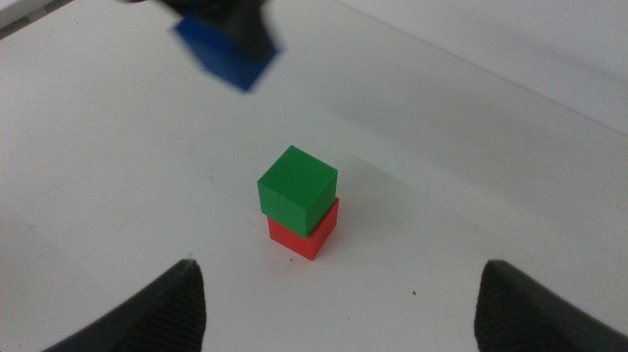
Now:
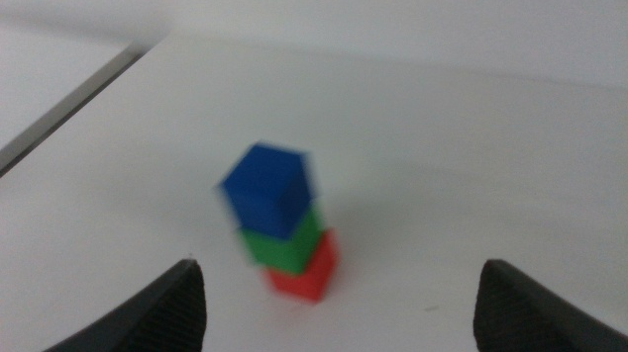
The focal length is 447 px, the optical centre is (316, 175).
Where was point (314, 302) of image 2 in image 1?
[310, 260]
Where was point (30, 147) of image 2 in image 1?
[42, 20]
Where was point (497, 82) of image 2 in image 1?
[527, 91]
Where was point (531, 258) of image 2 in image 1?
hidden
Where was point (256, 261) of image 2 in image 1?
[269, 212]
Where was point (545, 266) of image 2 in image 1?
hidden
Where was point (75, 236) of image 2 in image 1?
[84, 132]
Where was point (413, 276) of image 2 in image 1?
[404, 258]
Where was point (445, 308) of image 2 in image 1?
[426, 294]
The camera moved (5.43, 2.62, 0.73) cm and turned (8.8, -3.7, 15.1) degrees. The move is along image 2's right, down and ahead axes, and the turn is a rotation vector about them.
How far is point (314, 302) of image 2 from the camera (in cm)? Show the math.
Match in image 1: (310, 260)
Lens distortion: small
With the camera's turn undone = (310, 260) rotated by (-8.8, 3.7, -15.1) degrees = (372, 328)
Parallax in x = 372 - 314 = 58 px
Pixels from centre = 372 - 316 = 56 px
Depth = (focal length * move right - pixels from centre * move ahead) / parallax = (447 * 5.43 - 56 * 0.73) / 58 = (2427.21 - 40.88) / 58 = 2386.33 / 58 = 41.1 cm
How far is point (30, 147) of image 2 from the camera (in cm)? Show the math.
Match in image 1: (42, 20)
Lens distortion: small
With the camera's turn undone = (42, 20) rotated by (-8.8, 3.7, -15.1) degrees = (67, 164)
Parallax in x = 67 - 30 = 37 px
Pixels from centre = 67 - 316 = -249 px
Depth = (focal length * move right - pixels from centre * move ahead) / parallax = (447 * 5.43 - (-249) * 0.73) / 37 = (2427.21 - (-181.77)) / 37 = 2608.98 / 37 = 70.5 cm
